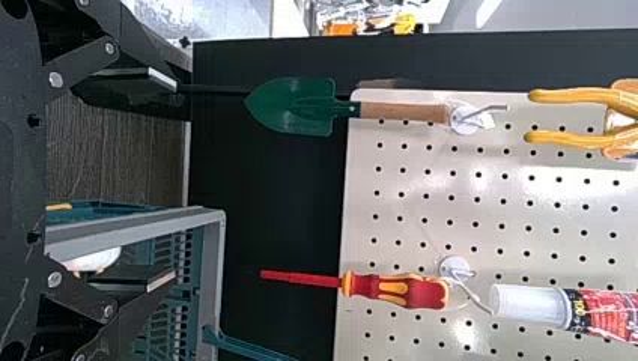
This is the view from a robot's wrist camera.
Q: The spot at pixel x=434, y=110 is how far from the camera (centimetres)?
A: 34.0
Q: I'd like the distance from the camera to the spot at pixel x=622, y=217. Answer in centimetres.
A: 35.9
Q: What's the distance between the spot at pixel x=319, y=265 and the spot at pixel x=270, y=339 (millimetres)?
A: 143
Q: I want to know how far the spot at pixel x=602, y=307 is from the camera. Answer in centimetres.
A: 27.3
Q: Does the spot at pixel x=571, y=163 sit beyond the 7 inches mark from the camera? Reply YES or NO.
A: YES
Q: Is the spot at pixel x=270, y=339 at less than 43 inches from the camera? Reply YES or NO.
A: YES
